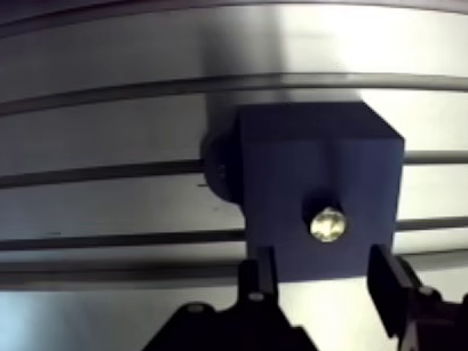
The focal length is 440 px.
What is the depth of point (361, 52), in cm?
23.2
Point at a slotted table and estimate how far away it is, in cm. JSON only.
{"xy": [84, 125], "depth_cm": 24.9}
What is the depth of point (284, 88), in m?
0.245
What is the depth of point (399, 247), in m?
0.299
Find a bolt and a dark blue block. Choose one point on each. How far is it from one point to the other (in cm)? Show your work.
Bolt: pixel (326, 223), depth: about 19.7 cm
Dark blue block: pixel (318, 160), depth: about 19.1 cm
Gap in the image plane: about 2.8 cm
Depth gap = 19.7 - 19.1 = 0.6 cm
Straight-line distance = sqrt(gap in the image plane^2 + depth gap^2) = sqrt(2.8^2 + 0.6^2) = 2.9 cm
